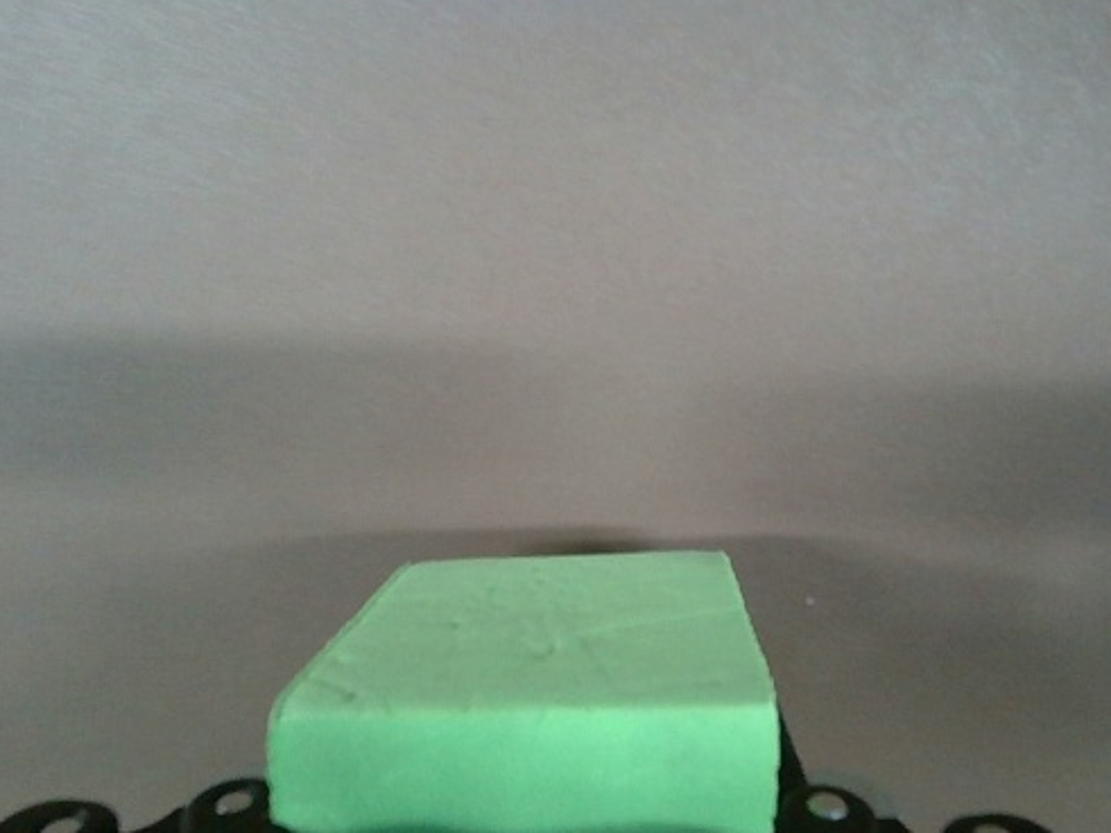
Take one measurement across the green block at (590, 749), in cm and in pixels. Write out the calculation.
Physical size: about 5.9 cm
Opposite edges: (270, 749), (777, 749)
Size in pixels = 777 - 270 = 507 px
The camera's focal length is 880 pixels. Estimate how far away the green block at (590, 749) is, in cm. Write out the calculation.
Distance = focal length * physical size / size in pixels = 880 * 5.9 / 507 = 10.2 cm
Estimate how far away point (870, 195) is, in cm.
17.7
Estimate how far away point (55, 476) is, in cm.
19.1
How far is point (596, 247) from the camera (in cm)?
18.0
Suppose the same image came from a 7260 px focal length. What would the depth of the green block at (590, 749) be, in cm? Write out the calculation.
Distance = focal length * physical size / size in pixels = 7260 * 5.9 / 507 = 84.5 cm
